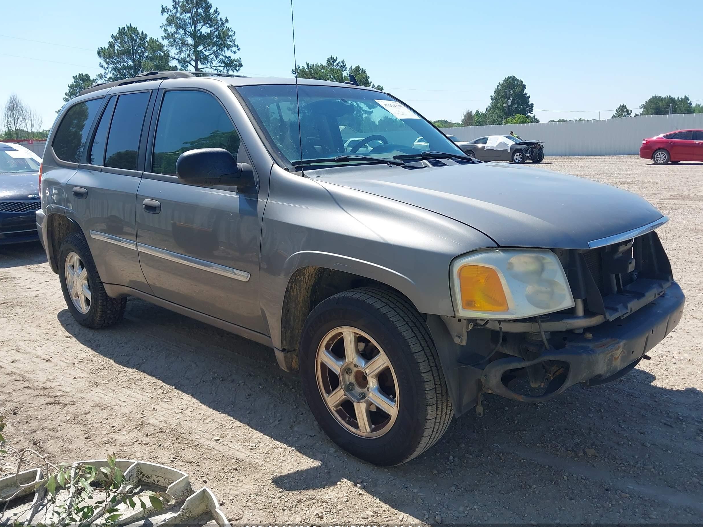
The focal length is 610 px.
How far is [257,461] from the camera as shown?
3045 mm

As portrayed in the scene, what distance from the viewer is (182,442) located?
10.6 feet

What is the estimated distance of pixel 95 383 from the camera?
13.1 feet

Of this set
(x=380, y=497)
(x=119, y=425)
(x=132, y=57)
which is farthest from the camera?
(x=132, y=57)

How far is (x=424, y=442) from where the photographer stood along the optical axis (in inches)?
107

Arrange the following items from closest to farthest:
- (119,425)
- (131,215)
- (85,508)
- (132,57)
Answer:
(85,508) < (119,425) < (131,215) < (132,57)

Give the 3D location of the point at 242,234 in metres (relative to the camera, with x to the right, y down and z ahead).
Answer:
(-0.60, -0.16, 3.32)

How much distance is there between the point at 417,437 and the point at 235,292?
1.36 meters

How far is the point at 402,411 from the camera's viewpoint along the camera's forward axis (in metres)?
2.71

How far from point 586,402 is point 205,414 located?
2.24 m

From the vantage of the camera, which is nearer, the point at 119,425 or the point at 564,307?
the point at 564,307

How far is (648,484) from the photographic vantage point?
2797 mm

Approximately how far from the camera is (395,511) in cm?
263

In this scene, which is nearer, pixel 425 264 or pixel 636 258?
pixel 425 264

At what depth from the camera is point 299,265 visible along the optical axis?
302cm

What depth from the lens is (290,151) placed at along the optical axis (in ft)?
11.1

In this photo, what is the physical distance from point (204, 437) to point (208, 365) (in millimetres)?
978

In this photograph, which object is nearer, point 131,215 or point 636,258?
point 636,258

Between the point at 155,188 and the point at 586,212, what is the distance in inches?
103

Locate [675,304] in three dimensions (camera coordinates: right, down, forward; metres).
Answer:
(1.64, 0.21, 3.10)

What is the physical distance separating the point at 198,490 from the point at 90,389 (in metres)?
1.53

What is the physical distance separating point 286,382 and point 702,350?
291 centimetres

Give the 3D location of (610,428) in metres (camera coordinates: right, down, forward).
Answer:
(1.40, 0.89, 3.30)
